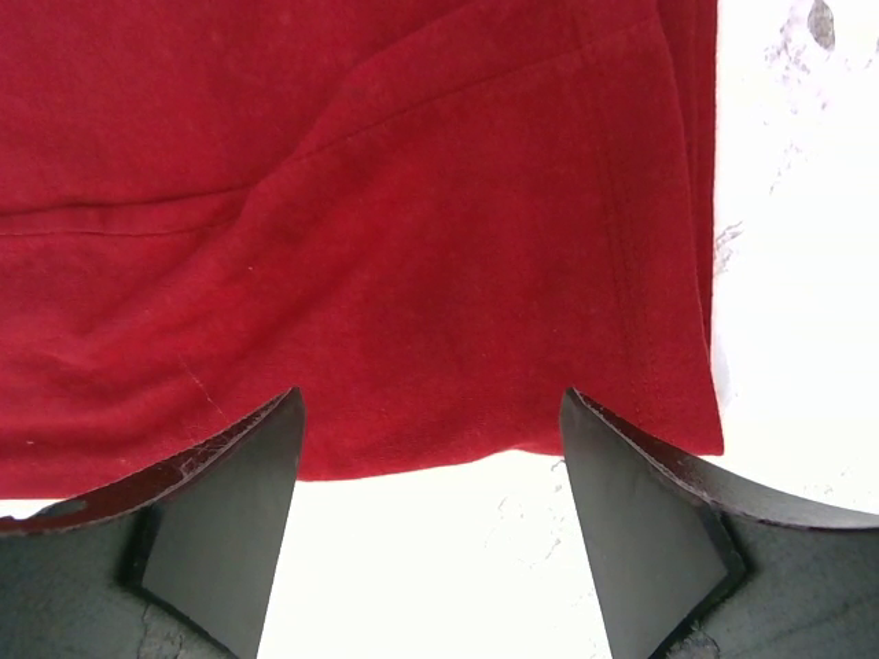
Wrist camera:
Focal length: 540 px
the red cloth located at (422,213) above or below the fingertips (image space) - above
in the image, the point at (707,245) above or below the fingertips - above
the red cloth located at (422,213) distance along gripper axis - 6.0 centimeters
